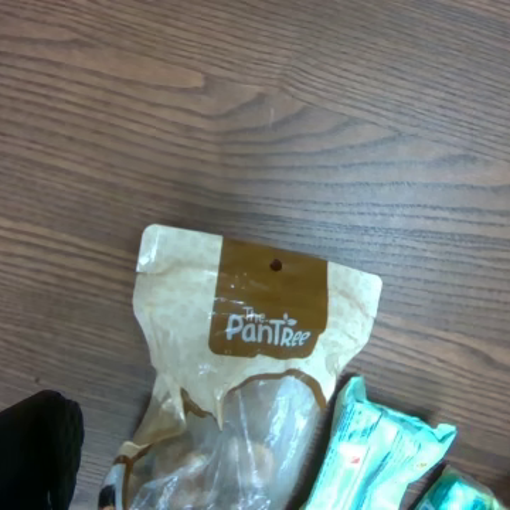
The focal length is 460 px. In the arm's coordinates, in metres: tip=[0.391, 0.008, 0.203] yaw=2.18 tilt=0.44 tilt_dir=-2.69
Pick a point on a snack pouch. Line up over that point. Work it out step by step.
Snack pouch: pixel (255, 312)
Spot straight below the gripper: (270, 312)
Gap right in the picture ≈ -0.008 m
Gap up in the picture ≈ -0.001 m
Picture right, in the arm's axes = (cos(yaw), sin(yaw)) = (cos(2.18), sin(2.18)) = (-0.572, 0.820)
Picture up, in the arm's axes = (-sin(yaw), cos(yaw)) = (-0.820, -0.572)
Move = gap right × picture right + gap up × picture up = -0.008 × (-0.572, 0.820) + (-0.001) × (-0.820, -0.572) = (0.005, -0.006) m
New position = tip + move = (0.391, 0.008) + (0.005, -0.006) = (0.396, 0.002) m
Length of the move = √(0.005² + (-0.006)²) = 0.008 m
Already lined up (within 0.02 m)? 0.008 < 0.02, so yes
